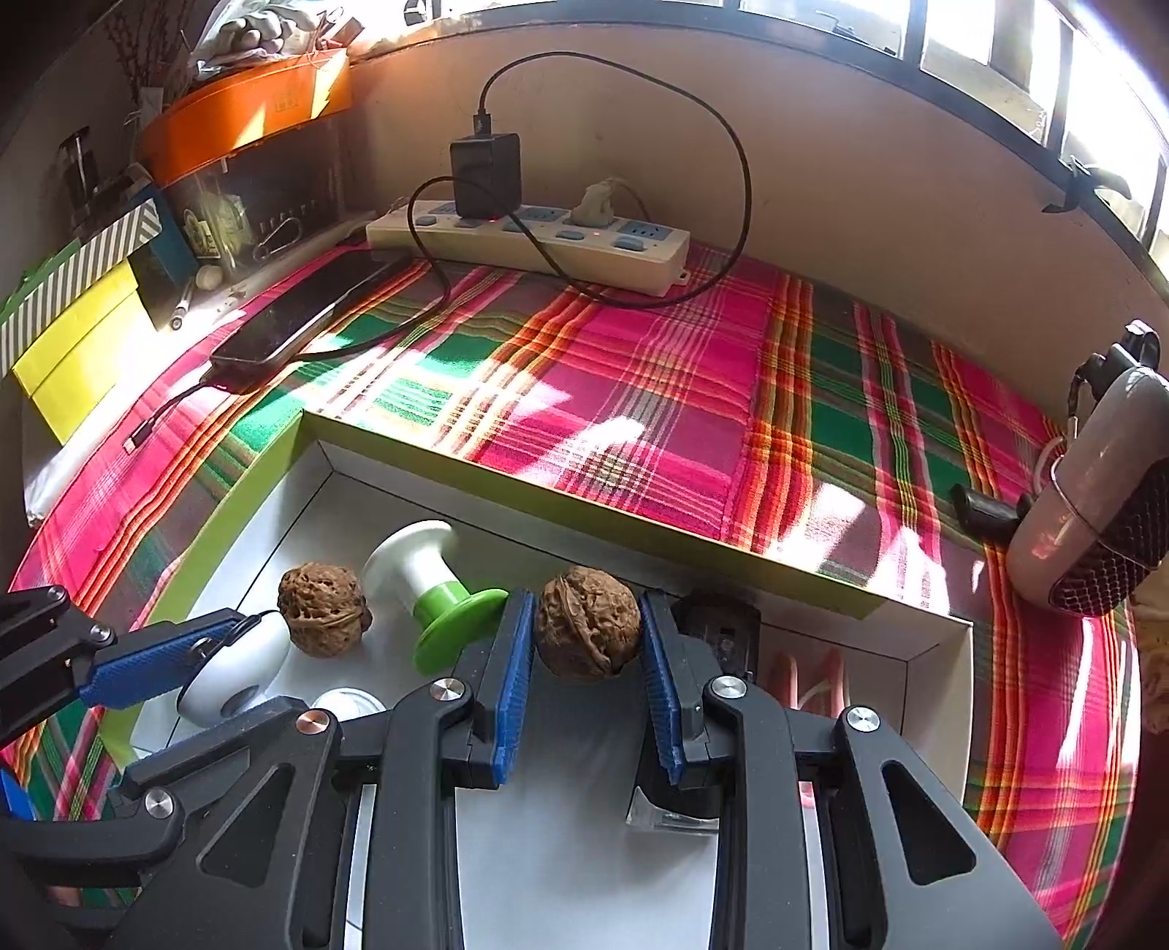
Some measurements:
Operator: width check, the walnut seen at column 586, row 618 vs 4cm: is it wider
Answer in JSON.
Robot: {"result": false}
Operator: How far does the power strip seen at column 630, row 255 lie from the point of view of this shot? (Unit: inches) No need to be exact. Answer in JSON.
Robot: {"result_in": 10}
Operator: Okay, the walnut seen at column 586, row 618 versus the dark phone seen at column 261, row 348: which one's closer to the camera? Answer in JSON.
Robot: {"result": "walnut"}
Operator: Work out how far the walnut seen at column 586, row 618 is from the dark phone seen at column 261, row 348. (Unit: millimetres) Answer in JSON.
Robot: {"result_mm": 245}
